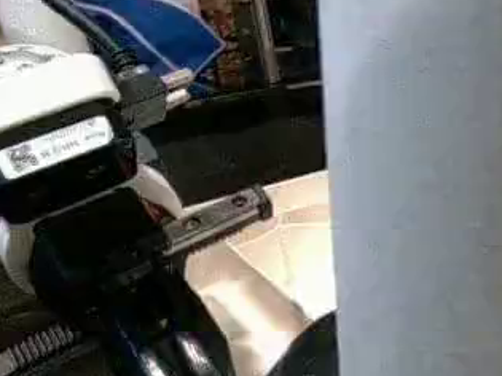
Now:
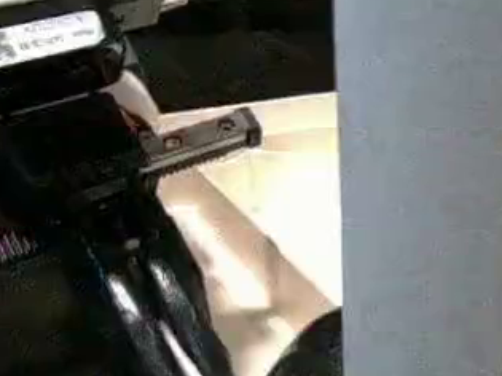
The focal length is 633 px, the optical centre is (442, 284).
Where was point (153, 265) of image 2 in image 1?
[180, 337]
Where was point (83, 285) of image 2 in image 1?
[121, 366]
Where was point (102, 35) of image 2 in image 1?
[112, 136]
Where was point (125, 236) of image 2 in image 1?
[158, 317]
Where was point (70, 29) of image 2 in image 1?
[84, 134]
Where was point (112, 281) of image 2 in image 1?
[144, 357]
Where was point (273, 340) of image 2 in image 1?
out of view
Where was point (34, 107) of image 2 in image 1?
[67, 210]
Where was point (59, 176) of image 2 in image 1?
[93, 268]
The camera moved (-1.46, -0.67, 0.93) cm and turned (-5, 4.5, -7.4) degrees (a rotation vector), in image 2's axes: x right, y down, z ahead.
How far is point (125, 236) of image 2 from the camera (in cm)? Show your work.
Same point in image 1: (158, 317)
Lens distortion: small
With the camera's turn undone = (158, 317) rotated by (5, -4.5, 7.4) degrees = (97, 220)
Disparity in x = 97 − 125 = -28 px
Pixels from centre = 97 − 442 = -345 px
Depth = (focal length × move right − pixels from centre × move ahead) ÷ disparity = (633 × (-1.46) − (-345) × 0.93) ÷ (-28) = (-924.18 − (-320.85)) ÷ (-28) = -603.33 ÷ (-28) = 21.5 cm
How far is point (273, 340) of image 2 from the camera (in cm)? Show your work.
Same point in image 1: out of view, so can't triangulate
Depth ≈ 25.0 cm
